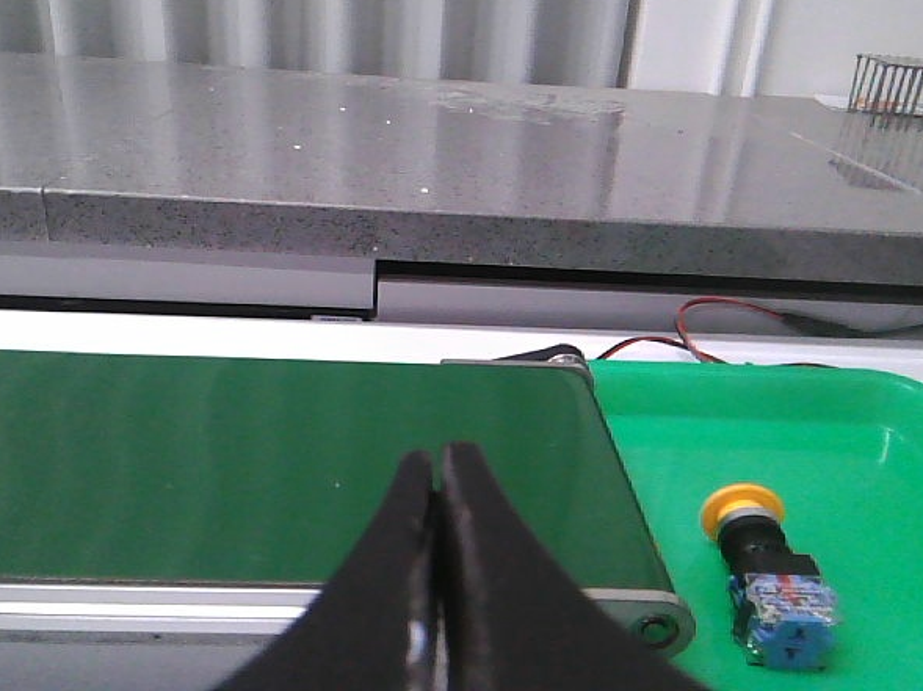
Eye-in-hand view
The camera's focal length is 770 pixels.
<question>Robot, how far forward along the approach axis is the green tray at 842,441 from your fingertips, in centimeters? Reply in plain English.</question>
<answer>Only counting the approach direction, the green tray at 842,441 is forward of the fingertip plane by 31.8 centimeters.</answer>
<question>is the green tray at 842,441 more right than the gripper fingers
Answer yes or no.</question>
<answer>yes</answer>
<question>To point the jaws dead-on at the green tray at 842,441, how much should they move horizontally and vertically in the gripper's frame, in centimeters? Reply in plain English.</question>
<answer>The in-plane displacement from the gripper axis to the green tray at 842,441 amounts to 24.5 centimeters right and 17.8 centimeters down.</answer>
